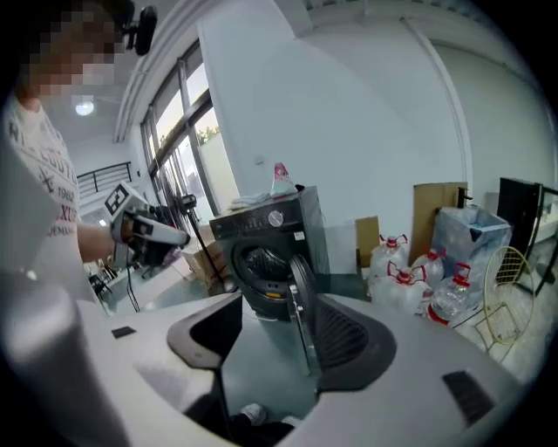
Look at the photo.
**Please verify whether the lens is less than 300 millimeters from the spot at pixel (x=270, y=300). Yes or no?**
no

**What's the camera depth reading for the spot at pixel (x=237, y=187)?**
about 1474 millimeters

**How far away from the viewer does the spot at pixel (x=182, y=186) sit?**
about 2441 millimeters

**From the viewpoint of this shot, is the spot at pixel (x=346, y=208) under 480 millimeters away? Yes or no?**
no

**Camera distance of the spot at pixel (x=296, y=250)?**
about 567 millimeters

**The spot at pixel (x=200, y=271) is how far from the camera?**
about 1539 millimeters

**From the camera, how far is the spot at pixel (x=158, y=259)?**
about 195 millimeters

